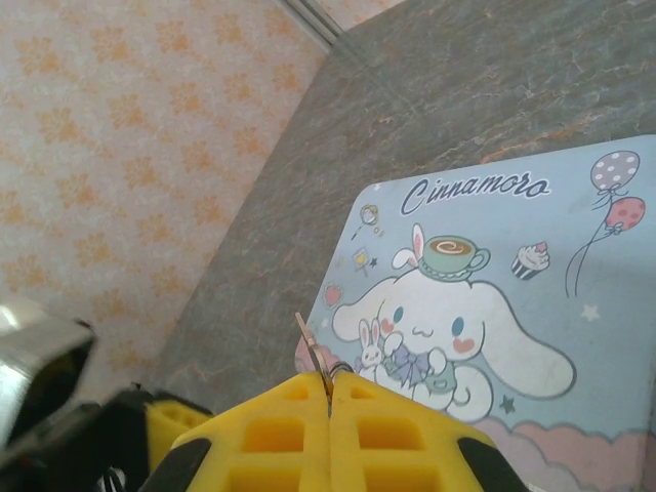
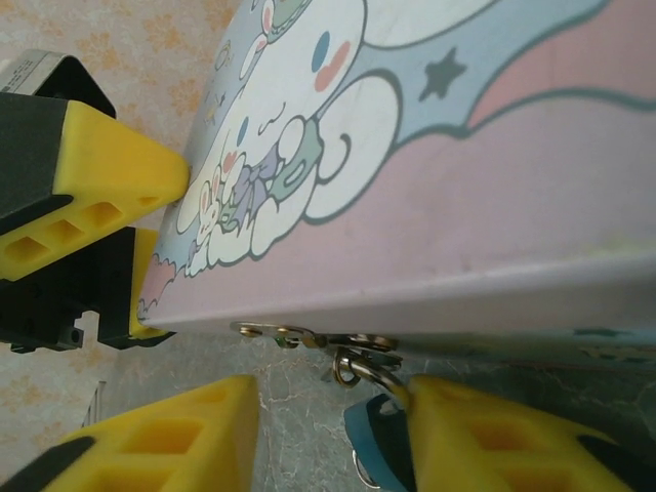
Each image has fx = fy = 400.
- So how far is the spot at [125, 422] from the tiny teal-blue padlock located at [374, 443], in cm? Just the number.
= 5.8
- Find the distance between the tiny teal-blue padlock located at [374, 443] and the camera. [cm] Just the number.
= 9.9
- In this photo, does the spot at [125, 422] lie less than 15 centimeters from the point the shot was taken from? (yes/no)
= yes
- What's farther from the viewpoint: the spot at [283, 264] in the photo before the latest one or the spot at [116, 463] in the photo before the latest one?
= spot at [283, 264] in the photo before the latest one
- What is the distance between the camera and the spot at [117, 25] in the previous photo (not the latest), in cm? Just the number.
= 59.7
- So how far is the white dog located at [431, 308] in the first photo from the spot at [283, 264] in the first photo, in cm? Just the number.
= 30.5
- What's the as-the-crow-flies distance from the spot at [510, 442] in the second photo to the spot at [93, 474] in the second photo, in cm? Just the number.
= 6.8
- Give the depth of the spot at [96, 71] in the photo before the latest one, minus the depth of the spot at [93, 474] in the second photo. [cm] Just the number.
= 53.6
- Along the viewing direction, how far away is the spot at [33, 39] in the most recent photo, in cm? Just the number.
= 51.7
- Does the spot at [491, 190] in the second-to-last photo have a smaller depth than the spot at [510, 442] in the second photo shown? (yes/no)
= no
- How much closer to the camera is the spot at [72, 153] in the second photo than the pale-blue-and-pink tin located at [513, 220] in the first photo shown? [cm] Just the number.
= 5.8
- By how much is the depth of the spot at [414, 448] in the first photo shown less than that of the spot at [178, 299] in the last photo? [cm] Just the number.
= 3.0
